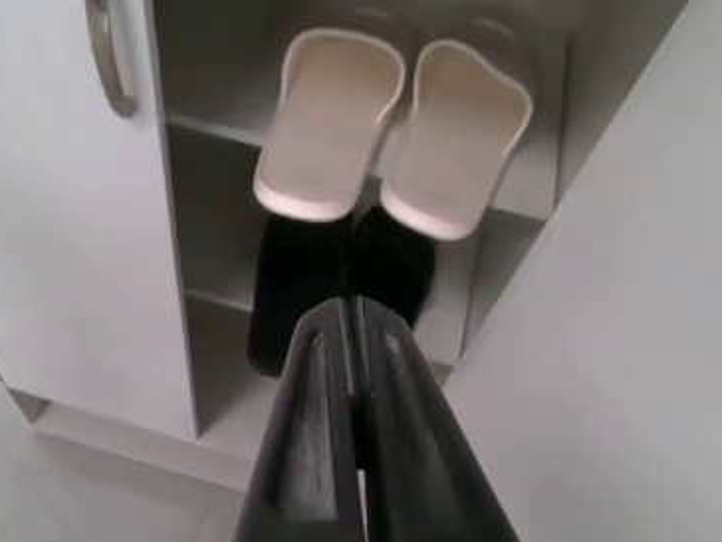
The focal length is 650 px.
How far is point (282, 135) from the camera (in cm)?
48.7
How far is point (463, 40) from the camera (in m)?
0.499
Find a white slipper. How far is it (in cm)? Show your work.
Position in the image: (344, 68)
Edges: (279, 101), (385, 128)
Size in the image = √((385 − 279)² + (128 − 101)²) = 109 px
Real size ≈ 8.5 cm
Depth = focal length × real size / size in the image = 650 × 8.5 / 109 = 50.7 cm
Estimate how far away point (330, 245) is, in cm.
69.3
